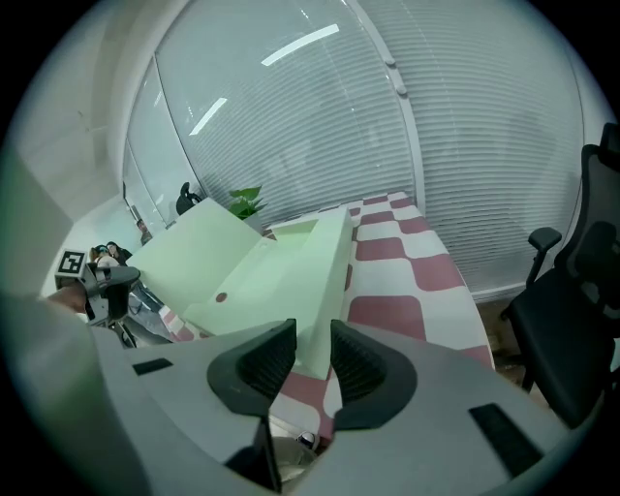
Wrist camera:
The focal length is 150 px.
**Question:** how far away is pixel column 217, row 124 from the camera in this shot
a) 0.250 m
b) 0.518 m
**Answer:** b)

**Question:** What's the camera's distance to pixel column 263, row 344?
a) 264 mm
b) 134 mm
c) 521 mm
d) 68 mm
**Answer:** d)

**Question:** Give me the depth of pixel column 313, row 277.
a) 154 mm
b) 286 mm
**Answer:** a)

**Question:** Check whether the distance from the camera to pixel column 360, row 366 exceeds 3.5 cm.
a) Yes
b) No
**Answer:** a)

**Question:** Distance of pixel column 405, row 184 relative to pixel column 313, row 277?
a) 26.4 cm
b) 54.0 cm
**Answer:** b)

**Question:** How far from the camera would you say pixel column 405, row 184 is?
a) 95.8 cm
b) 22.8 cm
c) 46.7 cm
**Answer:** c)

